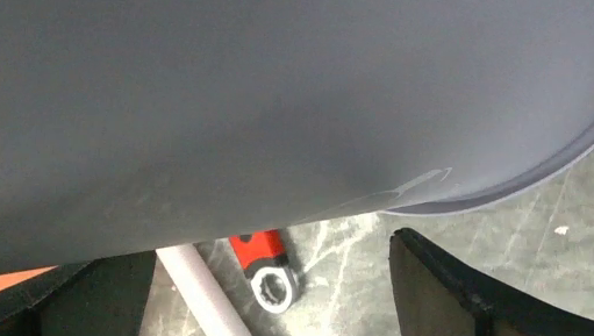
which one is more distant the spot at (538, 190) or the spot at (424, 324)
the spot at (538, 190)

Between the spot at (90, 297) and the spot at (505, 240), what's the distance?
221 mm

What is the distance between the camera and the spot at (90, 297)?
103 mm

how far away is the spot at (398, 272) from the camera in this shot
141 mm

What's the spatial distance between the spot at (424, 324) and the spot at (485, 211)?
170 mm

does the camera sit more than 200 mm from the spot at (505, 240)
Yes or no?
yes

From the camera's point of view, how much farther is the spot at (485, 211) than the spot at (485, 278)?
166 mm

